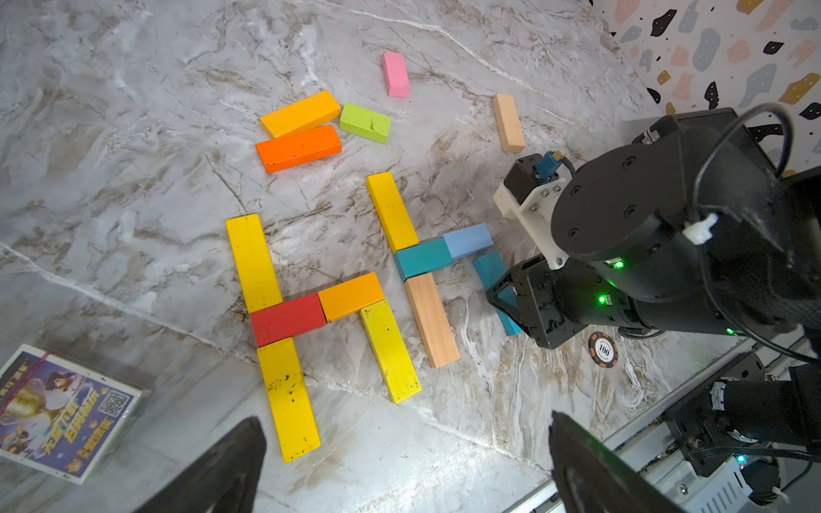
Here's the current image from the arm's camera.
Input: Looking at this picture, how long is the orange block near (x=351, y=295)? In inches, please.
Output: 2.3
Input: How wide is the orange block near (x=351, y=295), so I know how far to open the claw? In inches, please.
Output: 1.2
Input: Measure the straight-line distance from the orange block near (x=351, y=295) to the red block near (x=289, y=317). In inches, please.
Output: 2.3
